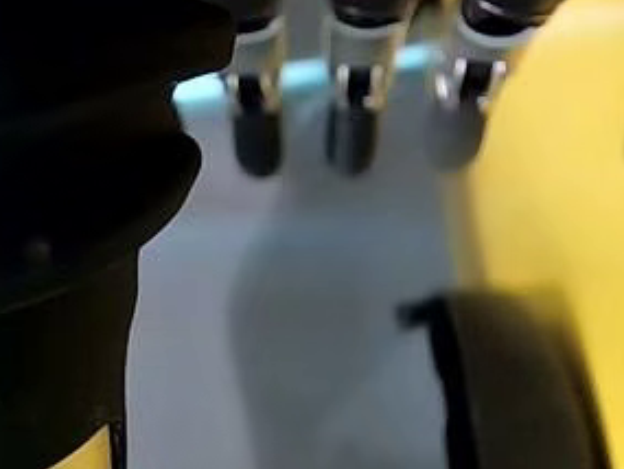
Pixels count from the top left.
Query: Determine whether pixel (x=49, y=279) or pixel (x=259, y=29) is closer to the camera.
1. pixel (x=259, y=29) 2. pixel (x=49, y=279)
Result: 2.
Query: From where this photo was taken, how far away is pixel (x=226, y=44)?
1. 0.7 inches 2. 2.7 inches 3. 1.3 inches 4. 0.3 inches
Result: 2.
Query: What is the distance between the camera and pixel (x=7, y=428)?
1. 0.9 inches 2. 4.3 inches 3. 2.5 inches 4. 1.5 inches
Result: 3.
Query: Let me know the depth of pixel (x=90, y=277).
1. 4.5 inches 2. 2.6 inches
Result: 2.
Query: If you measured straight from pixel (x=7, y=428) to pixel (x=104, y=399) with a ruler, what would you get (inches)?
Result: 0.4 inches
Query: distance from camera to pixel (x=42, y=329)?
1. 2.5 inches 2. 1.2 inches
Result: 1.
